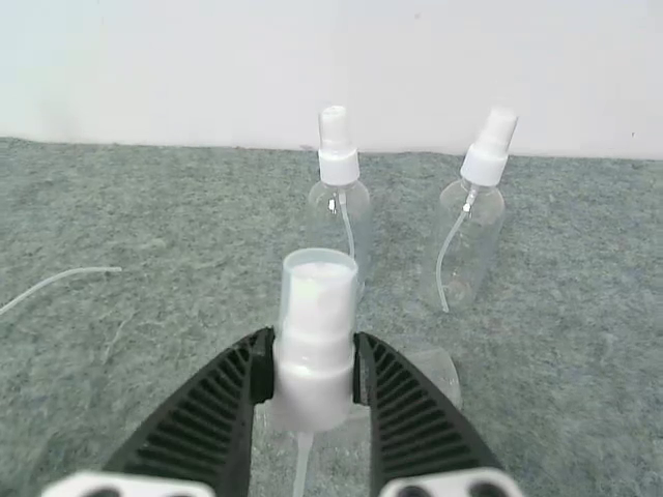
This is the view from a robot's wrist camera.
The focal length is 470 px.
[request] Would the surface at 508,280 be farther from the viewpoint than the surface at 632,71?
[reply] no
[request] Quick one: the surface at 281,173 nearer the lens than the surface at 339,237?
[reply] no
[request] Which is more close to camera, the surface at 422,331 or the surface at 489,97?
[reply] surface at 422,331
[request] Checking: how far is the surface at 209,96 from my camera right now (cm)? Roughly is fine.
[reply] 41
